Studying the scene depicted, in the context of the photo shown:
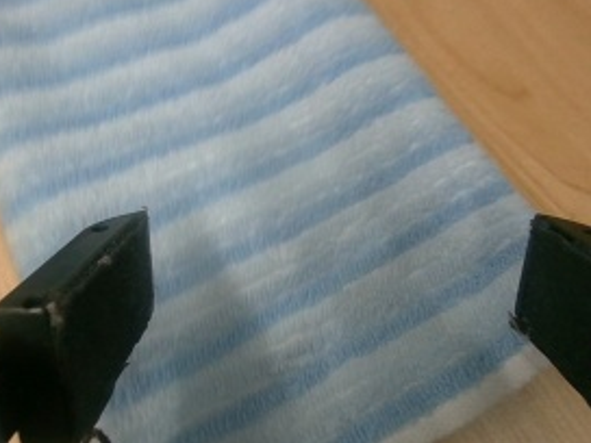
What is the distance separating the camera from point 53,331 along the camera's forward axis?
0.063 m

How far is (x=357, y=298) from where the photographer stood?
14.2 cm

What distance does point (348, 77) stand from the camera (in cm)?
15.9

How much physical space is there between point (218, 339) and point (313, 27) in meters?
0.111

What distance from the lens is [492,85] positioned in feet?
0.564

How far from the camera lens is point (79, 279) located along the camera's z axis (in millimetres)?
70

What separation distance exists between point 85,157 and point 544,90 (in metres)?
0.161

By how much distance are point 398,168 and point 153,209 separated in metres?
0.078

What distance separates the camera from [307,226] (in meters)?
0.148

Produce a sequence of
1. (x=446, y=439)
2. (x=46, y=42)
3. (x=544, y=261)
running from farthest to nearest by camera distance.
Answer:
1. (x=46, y=42)
2. (x=446, y=439)
3. (x=544, y=261)

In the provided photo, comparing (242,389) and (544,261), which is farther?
(242,389)

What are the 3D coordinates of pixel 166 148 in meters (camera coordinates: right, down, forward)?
(-0.042, -0.023, 0.151)

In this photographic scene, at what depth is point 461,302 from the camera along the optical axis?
142mm

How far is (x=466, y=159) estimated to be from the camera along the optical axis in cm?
14.9

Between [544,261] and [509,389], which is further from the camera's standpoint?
[509,389]

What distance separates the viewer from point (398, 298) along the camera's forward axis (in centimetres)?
14.2

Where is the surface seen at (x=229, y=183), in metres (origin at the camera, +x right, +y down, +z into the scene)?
(-0.021, -0.012, 0.149)

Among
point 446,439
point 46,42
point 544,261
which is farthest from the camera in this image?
point 46,42

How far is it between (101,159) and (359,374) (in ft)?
0.336

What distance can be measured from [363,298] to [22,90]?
0.425 feet

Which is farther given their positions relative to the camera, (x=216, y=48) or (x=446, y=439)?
(x=216, y=48)

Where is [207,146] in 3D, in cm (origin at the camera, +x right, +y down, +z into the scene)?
(-2.9, -2.4, 15.2)

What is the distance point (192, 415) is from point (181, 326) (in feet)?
0.079
